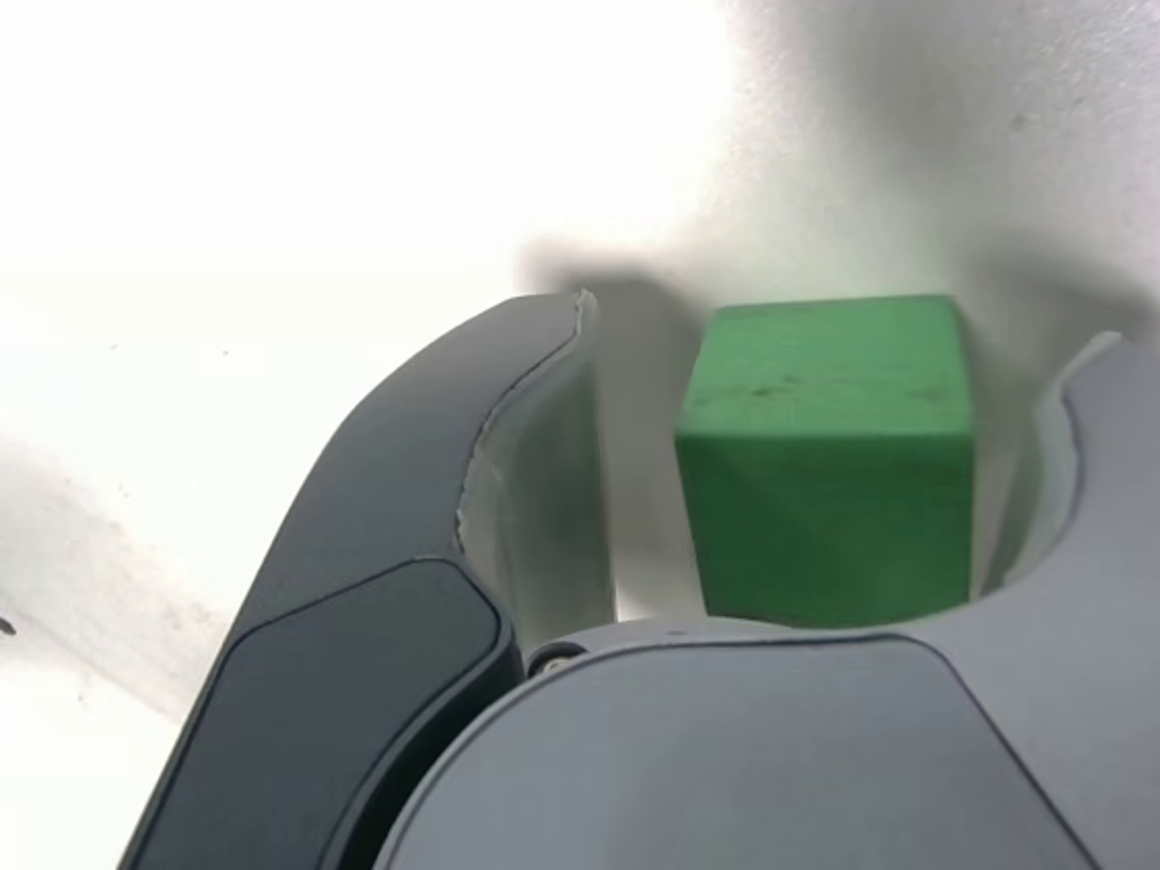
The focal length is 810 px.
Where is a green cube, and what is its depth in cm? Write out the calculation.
Location: (821, 440)
Edges: (680, 473), (974, 455)
Size in the image = √((974 − 680)² + (473 − 455)²) = 295 px
Physical size ≈ 4.1 cm
Depth = focal length × physical size ÷ size in the image = 810 × 4.1 ÷ 295 = 11.3 cm
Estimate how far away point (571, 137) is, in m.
0.138
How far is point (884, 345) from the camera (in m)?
0.126
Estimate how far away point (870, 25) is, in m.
0.117
